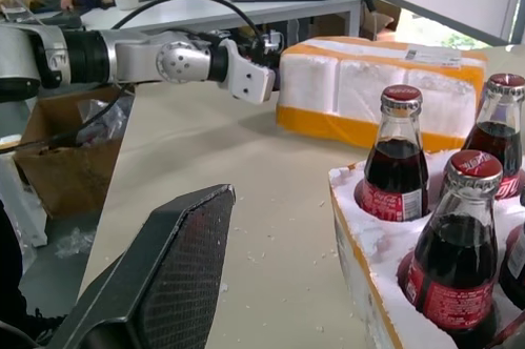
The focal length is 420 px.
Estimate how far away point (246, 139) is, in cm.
57.9
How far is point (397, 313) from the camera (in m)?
0.231
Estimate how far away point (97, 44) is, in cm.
44.3
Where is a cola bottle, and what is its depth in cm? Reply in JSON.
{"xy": [446, 281], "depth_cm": 22.6}
